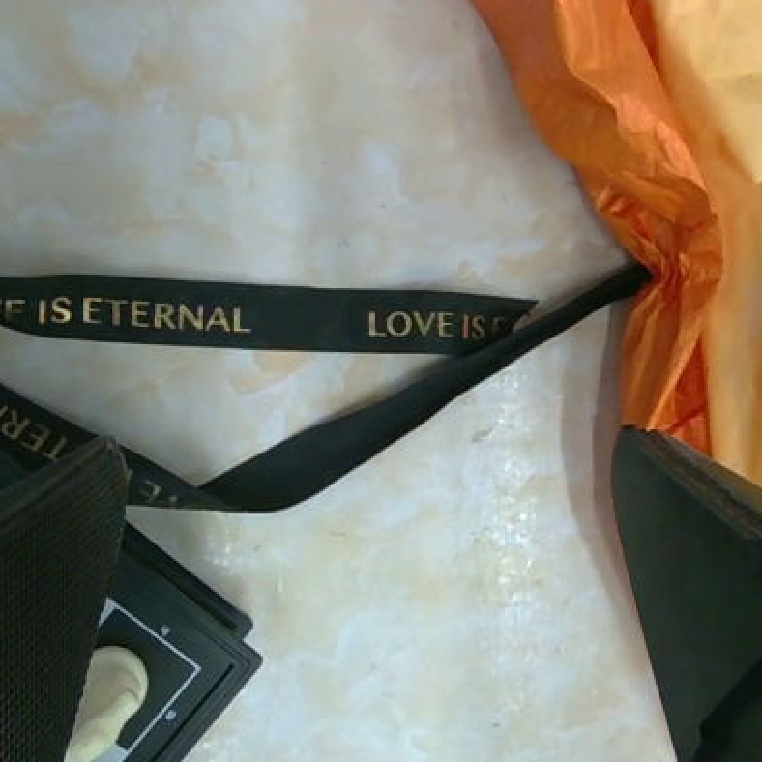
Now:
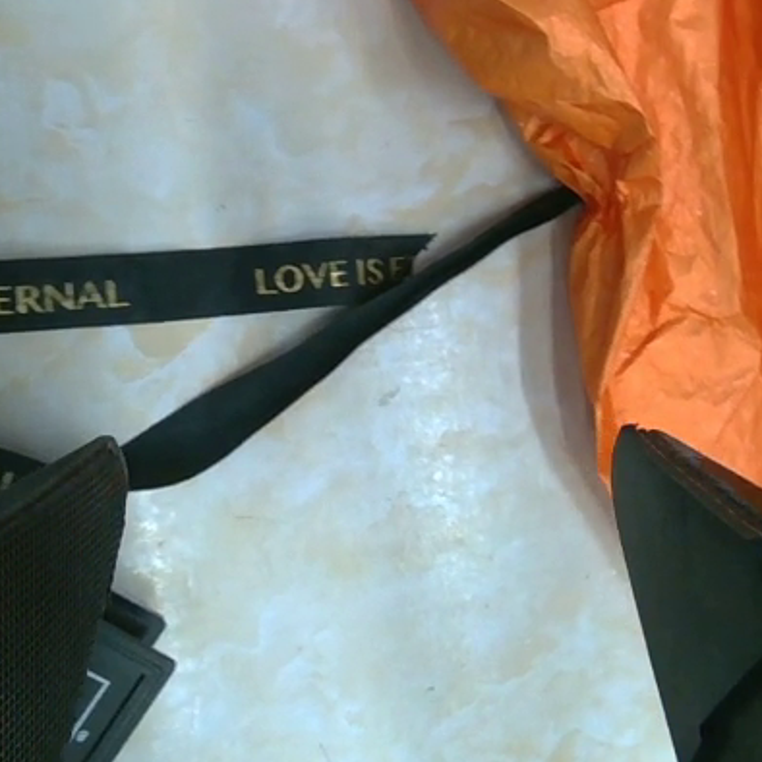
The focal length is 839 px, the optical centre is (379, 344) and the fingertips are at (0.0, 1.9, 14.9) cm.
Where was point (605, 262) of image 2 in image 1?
[660, 330]
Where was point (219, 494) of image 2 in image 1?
[315, 509]
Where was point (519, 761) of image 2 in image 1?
out of view
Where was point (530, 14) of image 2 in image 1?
[602, 90]
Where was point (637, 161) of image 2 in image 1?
[699, 236]
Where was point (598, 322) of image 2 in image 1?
[644, 388]
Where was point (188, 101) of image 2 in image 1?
[324, 144]
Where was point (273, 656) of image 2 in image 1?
[348, 670]
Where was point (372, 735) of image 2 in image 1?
out of view
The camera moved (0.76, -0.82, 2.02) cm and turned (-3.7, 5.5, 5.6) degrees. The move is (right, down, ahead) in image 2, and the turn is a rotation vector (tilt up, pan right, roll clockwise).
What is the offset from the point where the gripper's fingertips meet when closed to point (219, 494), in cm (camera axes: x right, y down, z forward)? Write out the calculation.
Same point in image 1: (315, 509)
Lens distortion: small
Corrected for the turn = (315, 509) rotated by (3.7, -5.5, -5.6) degrees = (248, 464)
Disparity in y = 464 - 494 = -30 px
Pixels from centre = 464 - 344 = 120 px
Depth = (focal length * move down - pixels from centre * move ahead) / disparity = (839 * (-0.82) - 120 * 2.02) / (-30) = (-687.98 - 242.4) / (-30) = -930.38 / (-30) = 31.0 cm
Right of the camera = (x - centre x) * depth / focal length = (219 - 379) * 31.0 / 839 = -5.9 cm
Down from the camera = (y - centre y) * depth / focal length = (494 - 344) * 31.0 / 839 = 5.5 cm
From the fingertips = (right, down, depth) - fingertips = (-5.9, 5.5, 31.0) - (0.0, 1.9, 14.9) = (-5.9, 3.6, 16.1) cm
Between the fingers? no
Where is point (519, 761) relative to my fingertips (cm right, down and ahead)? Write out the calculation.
Same point in image 1: out of view, so can't triangulate
Estimated depth ≈ 35.7 cm
Right of the camera ≈ 6.0 cm
Down from the camera ≈ 17.9 cm
From the fingertips = (right, down, depth) - fingertips = (6.0, 17.9, 35.7) - (0.0, 1.9, 14.9) = (6.0, 16.0, 20.8) cm
Between the fingers? no
